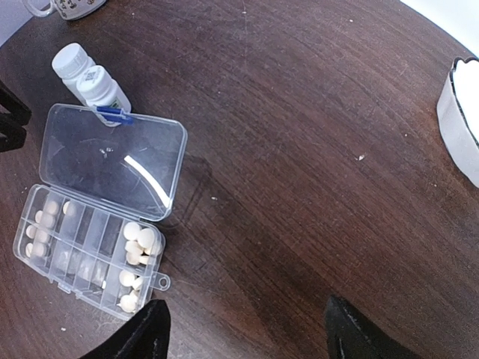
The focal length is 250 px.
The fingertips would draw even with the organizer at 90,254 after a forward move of 57 millimeters.
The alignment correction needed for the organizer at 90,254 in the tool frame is 113 millimeters left and 27 millimeters down.
